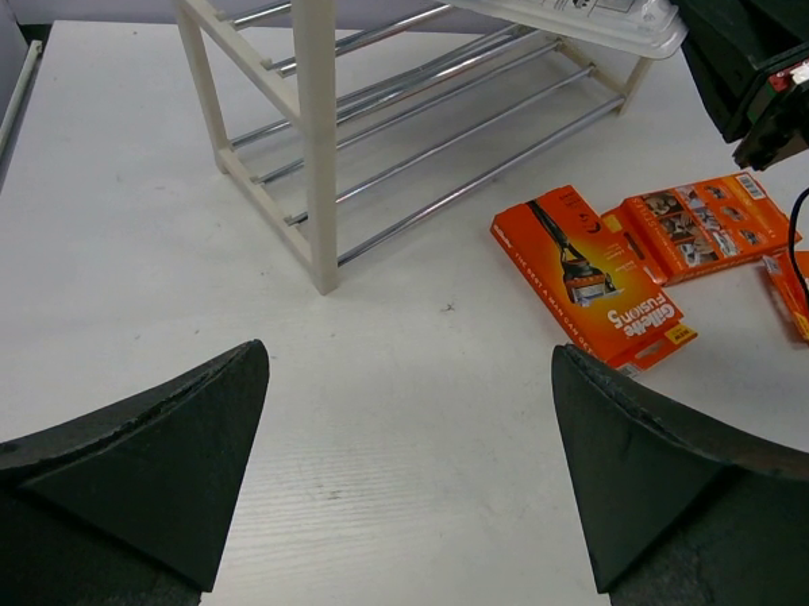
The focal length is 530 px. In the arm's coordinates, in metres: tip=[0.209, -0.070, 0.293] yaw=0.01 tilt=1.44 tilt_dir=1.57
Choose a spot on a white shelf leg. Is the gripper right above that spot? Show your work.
White shelf leg: pixel (319, 14)
Spot straight below the gripper: (370, 514)
Error right in the picture ≈ -0.049 m
Error up in the picture ≈ 0.180 m
Picture right, in the arm's axes = (cos(yaw), sin(yaw)) = (cos(0.01), sin(0.01)) = (1.000, 0.010)
Picture up, in the arm's axes = (-sin(yaw), cos(yaw)) = (-0.010, 1.000)
Move = error right × picture right + error up × picture up = -0.049 × (1.000, 0.010) + 0.180 × (-0.010, 1.000) = (-0.051, 0.180) m
Target = tip + move = (0.209, -0.070) + (-0.051, 0.180) = (0.158, 0.110) m
Distance to move = √((-0.051)² + 0.180²) = 0.187 m
Lined up (within 0.02 m)? 0.187 ≥ 0.02, so no
